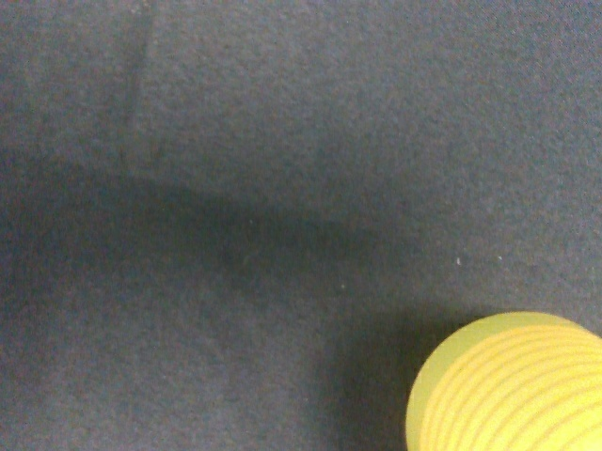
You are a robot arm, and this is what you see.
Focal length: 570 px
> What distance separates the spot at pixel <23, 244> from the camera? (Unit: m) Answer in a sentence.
The depth is 0.191 m.
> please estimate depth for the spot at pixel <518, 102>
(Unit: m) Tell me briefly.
About 0.188 m from the camera.
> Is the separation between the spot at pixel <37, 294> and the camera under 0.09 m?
no
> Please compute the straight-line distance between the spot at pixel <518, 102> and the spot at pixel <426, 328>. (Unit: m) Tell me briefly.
0.080 m or so.
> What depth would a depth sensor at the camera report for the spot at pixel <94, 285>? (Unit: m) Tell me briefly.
Approximately 0.190 m.
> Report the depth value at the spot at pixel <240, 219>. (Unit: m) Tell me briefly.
Estimated at 0.189 m.
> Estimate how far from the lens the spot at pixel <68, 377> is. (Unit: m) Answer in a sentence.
The depth is 0.190 m.
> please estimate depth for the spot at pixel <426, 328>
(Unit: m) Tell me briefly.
About 0.188 m.
